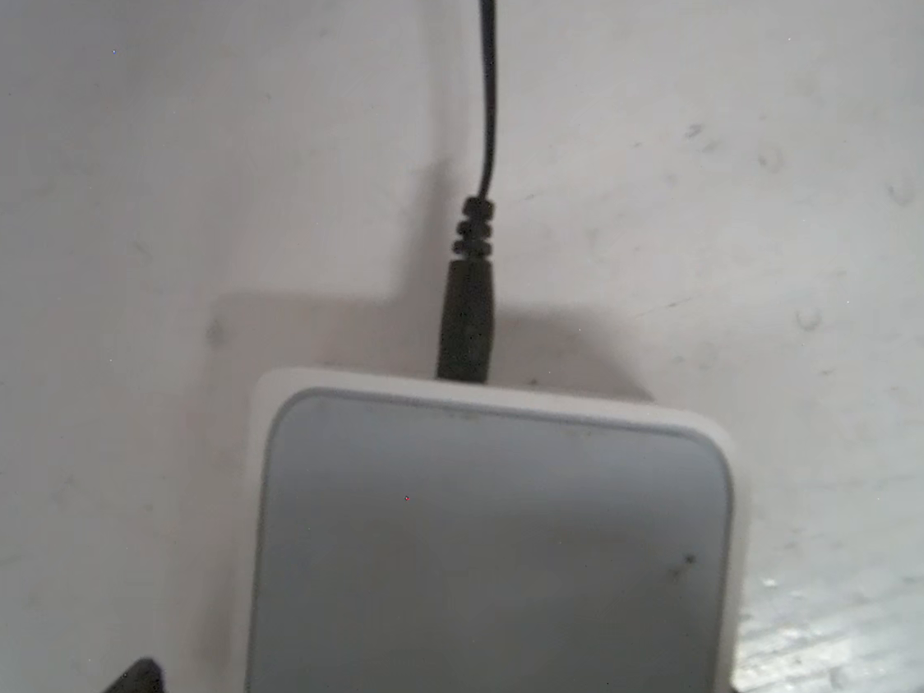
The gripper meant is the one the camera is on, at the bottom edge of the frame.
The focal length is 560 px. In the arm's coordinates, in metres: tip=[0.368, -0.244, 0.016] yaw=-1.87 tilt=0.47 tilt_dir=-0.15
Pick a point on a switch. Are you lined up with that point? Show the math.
Switch: at (479, 612)
Spot straight below the gripper: (407, 688)
Gap right in the picture ≈ 0.012 m
Gap up in the picture ≈ 0.019 m
Picture right, in the arm's axes = (cos(yaw), sin(yaw)) = (cos(-1.87), sin(-1.87)) = (-0.295, -0.956)
Picture up, in the arm's axes = (-sin(yaw), cos(yaw)) = (0.956, -0.295)
Move = gap right * picture right + gap up * picture up = 0.012 * (-0.295, -0.956) + 0.019 * (0.956, -0.295) = (0.015, -0.017) m
New position = tip + move = (0.368, -0.244) + (0.015, -0.017) = (0.383, -0.261) m
Distance to move = sqrt(0.015^2 + (-0.017)^2) = 0.023 m
Lined up (within 0.02 m)? 0.023 >= 0.02, so no
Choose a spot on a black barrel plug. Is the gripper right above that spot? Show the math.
Black barrel plug: at (467, 316)
Spot straight below the gripper: (407, 688)
Gap right in the picture ≈ 0.010 m
Gap up in the picture ≈ 0.059 m
Picture right, in the arm's axes = (cos(yaw), sin(yaw)) = (cos(-1.87), sin(-1.87)) = (-0.295, -0.956)
Picture up, in the arm's axes = (-sin(yaw), cos(yaw)) = (0.956, -0.295)
Move = gap right * picture right + gap up * picture up = 0.010 * (-0.295, -0.956) + 0.059 * (0.956, -0.295) = (0.053, -0.027) m
New position = tip + move = (0.368, -0.244) + (0.053, -0.027) = (0.421, -0.271) m
Distance to move = sqrt(0.053^2 + (-0.027)^2) = 0.059 m
Lined up (within 0.02 m)? 0.059 >= 0.02, so no
